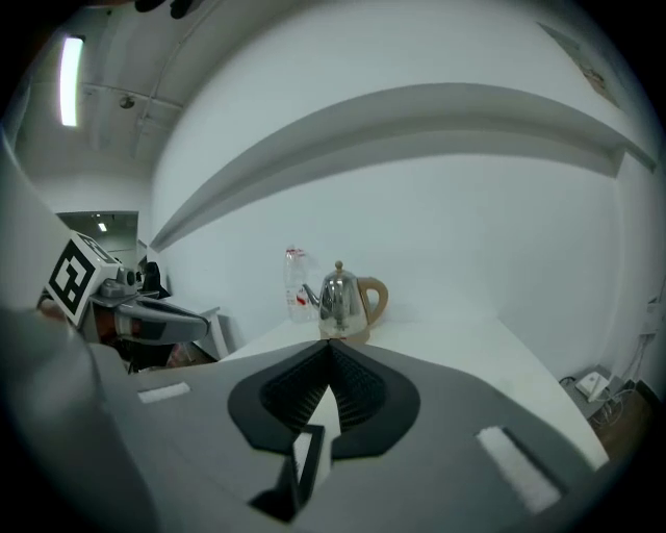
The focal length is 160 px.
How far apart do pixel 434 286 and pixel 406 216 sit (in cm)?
25.3

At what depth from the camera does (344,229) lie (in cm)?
56.7

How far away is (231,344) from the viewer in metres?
1.007

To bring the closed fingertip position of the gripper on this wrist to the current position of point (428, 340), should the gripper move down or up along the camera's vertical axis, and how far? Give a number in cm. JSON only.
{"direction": "down", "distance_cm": 16.2}

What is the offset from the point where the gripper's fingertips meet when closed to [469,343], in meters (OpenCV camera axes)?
(0.370, 0.157, 0.209)

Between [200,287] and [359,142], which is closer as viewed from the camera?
[359,142]

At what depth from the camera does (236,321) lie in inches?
36.27

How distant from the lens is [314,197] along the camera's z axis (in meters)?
0.600

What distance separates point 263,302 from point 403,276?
687 millimetres

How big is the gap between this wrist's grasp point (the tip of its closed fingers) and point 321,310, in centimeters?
36.1

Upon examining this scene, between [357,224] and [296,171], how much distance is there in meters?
0.371

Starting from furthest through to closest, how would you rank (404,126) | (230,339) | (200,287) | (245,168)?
(200,287)
(230,339)
(245,168)
(404,126)

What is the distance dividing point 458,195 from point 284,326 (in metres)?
0.778

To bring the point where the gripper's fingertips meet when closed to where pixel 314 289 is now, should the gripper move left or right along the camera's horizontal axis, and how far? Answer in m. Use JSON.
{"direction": "left", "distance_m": 0.072}

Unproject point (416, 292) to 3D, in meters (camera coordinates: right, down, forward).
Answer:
(0.282, 0.093, 0.492)

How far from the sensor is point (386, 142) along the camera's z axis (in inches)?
18.28

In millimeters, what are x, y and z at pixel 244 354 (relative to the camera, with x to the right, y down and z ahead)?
(-264, 265, 388)

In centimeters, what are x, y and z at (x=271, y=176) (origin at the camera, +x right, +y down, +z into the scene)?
(-30.4, -42.8, 67.6)

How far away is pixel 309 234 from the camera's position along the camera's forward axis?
628 mm

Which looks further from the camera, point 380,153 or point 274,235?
point 274,235

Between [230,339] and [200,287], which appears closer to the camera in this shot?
[230,339]

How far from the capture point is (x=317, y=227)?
2.002 ft

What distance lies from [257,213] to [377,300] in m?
0.692

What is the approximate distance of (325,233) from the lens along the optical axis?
0.600 m

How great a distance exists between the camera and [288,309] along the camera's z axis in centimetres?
60.5

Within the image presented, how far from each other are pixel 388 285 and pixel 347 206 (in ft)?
1.054

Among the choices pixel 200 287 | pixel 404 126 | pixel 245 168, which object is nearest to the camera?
pixel 404 126
